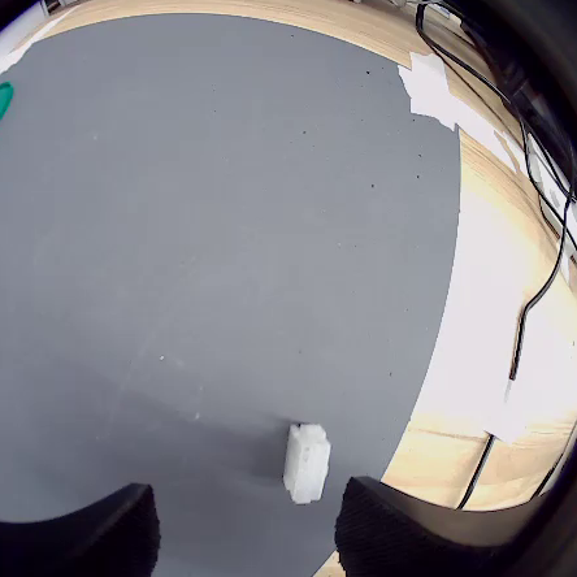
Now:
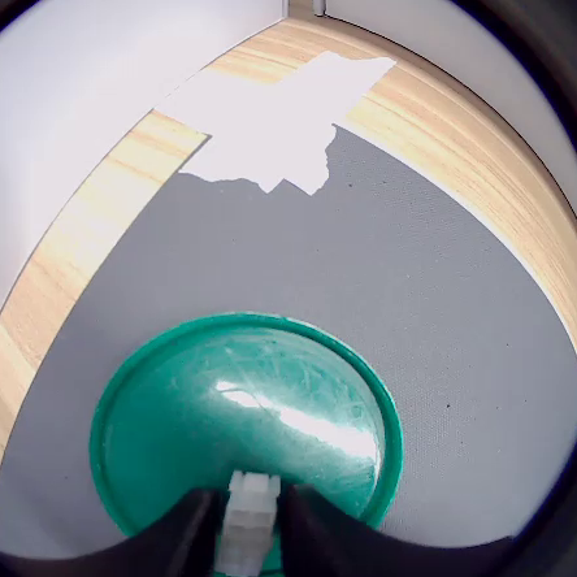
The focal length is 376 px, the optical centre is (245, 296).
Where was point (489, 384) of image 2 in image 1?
[54, 59]
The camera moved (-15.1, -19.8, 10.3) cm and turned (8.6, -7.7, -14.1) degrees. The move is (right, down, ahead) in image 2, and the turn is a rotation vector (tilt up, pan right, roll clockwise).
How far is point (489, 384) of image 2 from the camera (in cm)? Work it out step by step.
Same point in image 1: (54, 59)
Lens distortion: too large to triangulate
Depth ≈ 8.7 cm
